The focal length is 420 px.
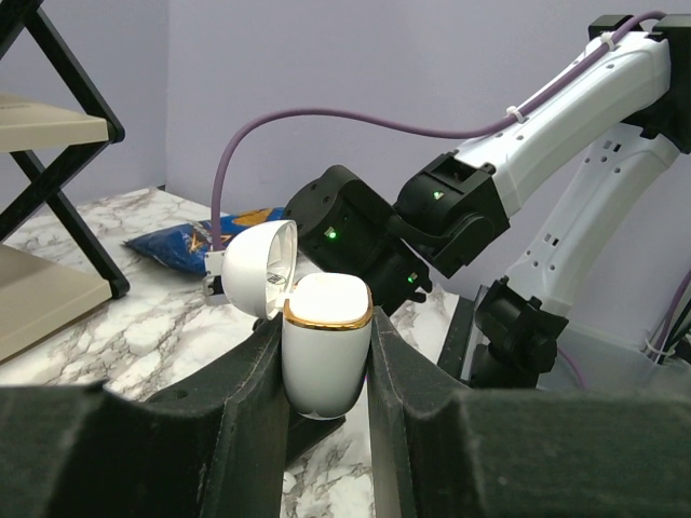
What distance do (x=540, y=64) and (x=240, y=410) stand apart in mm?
727

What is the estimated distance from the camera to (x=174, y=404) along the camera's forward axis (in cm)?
6.8

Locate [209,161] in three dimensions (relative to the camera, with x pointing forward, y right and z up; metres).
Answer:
(0.925, -0.304, 0.226)

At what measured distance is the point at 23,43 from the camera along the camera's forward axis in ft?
2.082

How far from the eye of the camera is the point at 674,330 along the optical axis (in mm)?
668

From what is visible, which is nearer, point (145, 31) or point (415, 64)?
point (415, 64)

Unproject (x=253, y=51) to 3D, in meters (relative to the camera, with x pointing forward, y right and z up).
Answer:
(0.802, -0.182, 0.407)

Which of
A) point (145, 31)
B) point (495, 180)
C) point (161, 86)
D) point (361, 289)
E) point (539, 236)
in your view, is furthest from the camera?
point (161, 86)

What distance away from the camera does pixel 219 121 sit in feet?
2.889

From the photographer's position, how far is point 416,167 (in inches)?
29.99

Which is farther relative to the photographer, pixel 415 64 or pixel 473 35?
pixel 415 64

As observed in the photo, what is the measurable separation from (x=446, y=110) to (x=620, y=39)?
375 millimetres

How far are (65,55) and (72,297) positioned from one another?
10.51 inches

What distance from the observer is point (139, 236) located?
2.222 ft

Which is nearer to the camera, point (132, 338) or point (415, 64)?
point (132, 338)

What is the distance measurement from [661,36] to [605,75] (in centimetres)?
4.8

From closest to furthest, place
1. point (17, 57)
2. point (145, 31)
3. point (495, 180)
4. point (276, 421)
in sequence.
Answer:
point (276, 421) < point (495, 180) < point (17, 57) < point (145, 31)

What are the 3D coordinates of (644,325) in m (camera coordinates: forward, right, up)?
(0.705, 0.498, -0.103)

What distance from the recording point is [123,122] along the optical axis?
2.732ft

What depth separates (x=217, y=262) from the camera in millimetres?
335

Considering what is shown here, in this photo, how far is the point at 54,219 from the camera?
0.715 metres

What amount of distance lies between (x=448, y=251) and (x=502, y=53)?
0.489 meters

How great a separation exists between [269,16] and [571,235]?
660 millimetres
